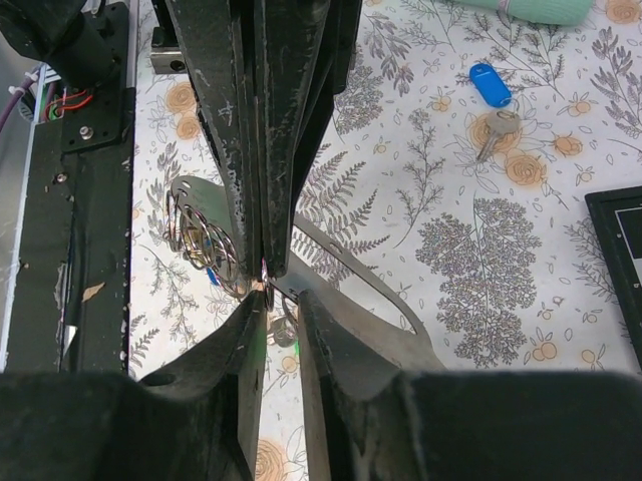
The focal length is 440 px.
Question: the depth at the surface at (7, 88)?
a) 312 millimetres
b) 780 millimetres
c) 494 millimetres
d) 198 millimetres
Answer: c

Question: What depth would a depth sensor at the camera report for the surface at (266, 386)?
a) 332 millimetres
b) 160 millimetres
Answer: a

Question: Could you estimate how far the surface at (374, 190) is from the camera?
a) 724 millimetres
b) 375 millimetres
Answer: b

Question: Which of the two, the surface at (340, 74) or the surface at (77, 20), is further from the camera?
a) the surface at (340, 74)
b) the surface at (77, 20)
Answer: b

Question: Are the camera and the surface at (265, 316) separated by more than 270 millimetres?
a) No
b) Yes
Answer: a

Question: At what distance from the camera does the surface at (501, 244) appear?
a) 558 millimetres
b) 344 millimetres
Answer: b

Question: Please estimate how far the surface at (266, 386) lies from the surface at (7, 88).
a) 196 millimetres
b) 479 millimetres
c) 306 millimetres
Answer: b

